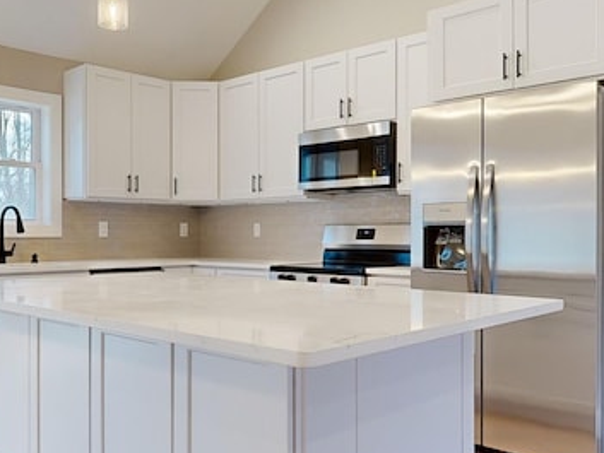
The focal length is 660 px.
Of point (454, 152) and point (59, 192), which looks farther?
point (59, 192)

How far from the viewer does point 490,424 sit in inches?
123

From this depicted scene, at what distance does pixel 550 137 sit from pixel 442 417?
1508 millimetres

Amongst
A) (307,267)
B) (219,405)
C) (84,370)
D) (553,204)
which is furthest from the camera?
(307,267)

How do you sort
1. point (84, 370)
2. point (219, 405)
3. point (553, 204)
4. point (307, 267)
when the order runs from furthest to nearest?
1. point (307, 267)
2. point (553, 204)
3. point (84, 370)
4. point (219, 405)

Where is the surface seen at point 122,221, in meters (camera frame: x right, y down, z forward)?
(-1.41, -0.04, 5.06)

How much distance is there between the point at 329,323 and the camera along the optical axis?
4.91 ft

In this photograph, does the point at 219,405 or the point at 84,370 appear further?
the point at 84,370

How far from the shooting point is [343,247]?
179 inches

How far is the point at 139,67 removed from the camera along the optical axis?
511 centimetres

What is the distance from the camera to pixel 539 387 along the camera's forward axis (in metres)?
2.99

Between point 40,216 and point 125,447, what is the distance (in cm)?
305

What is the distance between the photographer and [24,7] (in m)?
4.18

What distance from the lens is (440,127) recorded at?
3301 mm

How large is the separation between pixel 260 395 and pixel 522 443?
1.91 meters

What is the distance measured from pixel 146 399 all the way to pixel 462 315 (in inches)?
36.6

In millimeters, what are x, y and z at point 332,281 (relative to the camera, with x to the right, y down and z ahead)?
(176, 321, 3865)

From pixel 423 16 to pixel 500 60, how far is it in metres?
1.18

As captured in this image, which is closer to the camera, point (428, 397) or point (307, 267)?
point (428, 397)

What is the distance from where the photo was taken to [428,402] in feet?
6.36

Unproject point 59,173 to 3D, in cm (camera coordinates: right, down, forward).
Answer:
(-175, -38, 463)

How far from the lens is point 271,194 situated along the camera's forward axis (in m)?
4.64

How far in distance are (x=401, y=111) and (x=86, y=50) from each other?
2.37m
